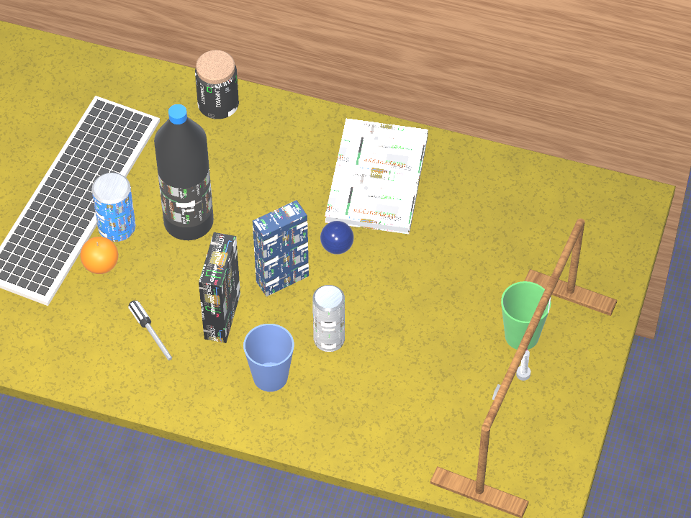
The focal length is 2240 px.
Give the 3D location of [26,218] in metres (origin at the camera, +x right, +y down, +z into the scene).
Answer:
(-0.558, -0.071, 3.923)

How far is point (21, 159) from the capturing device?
401.7 centimetres

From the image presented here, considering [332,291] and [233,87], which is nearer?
[332,291]

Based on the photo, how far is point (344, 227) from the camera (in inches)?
152.17

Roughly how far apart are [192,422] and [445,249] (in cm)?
55.1

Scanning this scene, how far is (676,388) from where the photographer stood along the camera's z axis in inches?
182.84

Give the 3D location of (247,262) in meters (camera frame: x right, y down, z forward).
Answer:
(-0.171, 0.007, 3.891)

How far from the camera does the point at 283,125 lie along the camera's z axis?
159.80 inches

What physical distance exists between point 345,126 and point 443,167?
192 mm

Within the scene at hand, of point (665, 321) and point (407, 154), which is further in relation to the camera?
point (665, 321)

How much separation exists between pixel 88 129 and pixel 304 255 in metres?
0.504

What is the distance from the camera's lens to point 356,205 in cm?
393.6

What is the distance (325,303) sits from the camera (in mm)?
3684

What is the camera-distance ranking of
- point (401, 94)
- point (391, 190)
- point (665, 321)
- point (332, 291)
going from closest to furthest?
point (332, 291) < point (391, 190) < point (401, 94) < point (665, 321)

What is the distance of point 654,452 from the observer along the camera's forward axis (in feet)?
14.959

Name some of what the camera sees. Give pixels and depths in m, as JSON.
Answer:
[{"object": "bolt", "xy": [524, 367], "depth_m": 3.608}, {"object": "can", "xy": [328, 318], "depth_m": 3.697}]

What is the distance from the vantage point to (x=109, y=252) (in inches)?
151.16

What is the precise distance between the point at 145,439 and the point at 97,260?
830 mm
